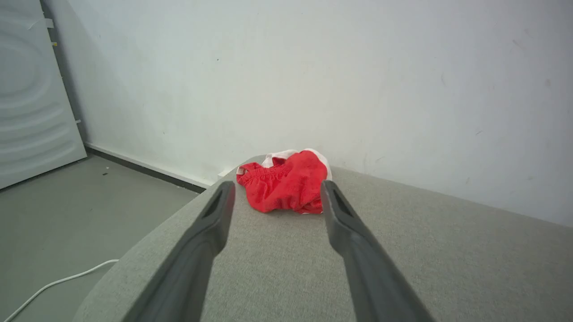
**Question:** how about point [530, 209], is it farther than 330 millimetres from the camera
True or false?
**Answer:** True.

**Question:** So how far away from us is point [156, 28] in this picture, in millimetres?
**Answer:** Roughly 791 millimetres.

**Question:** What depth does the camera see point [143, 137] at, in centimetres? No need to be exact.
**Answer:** Roughly 110 centimetres.

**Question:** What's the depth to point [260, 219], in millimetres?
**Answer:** Roughly 360 millimetres.

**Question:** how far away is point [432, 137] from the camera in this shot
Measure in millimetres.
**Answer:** Roughly 578 millimetres.

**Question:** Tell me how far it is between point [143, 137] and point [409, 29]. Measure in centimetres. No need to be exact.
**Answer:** Roughly 119 centimetres.

